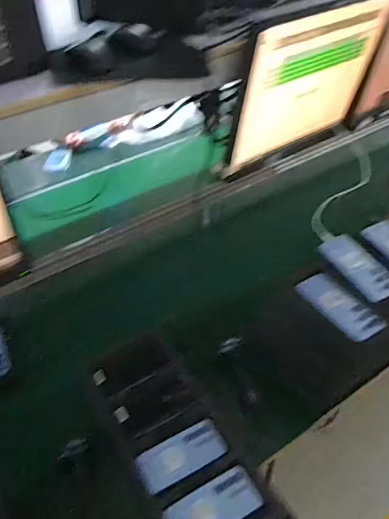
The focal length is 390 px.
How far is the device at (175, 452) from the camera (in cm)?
79.4
